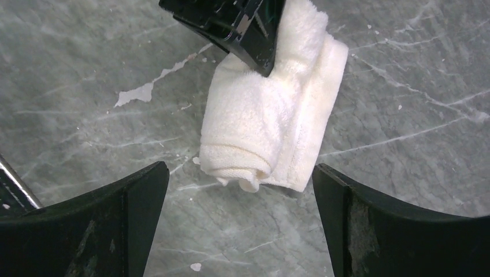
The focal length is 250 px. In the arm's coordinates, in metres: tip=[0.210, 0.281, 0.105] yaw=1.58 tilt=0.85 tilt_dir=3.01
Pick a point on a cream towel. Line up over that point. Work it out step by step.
Cream towel: pixel (271, 127)
Going straight down, the gripper lands at: (234, 160)
Offset right in the image ≈ 0.030 m
Offset up in the image ≈ 0.025 m
Image right, in the arm's axes = (cos(yaw), sin(yaw)) = (cos(1.58), sin(1.58)) = (-0.009, 1.000)
Image up, in the arm's axes = (-sin(yaw), cos(yaw)) = (-1.000, -0.009)
Move = offset right · image right + offset up · image up = 0.030 · (-0.009, 1.000) + 0.025 · (-1.000, -0.009) = (-0.025, 0.030) m
Goal = tip + move = (0.210, 0.281) + (-0.025, 0.030) = (0.185, 0.311) m
Length of the move = √((-0.025)² + 0.030²) = 0.039 m
Lined up before moving (within 0.02 m)? 0.039 ≥ 0.02, so no
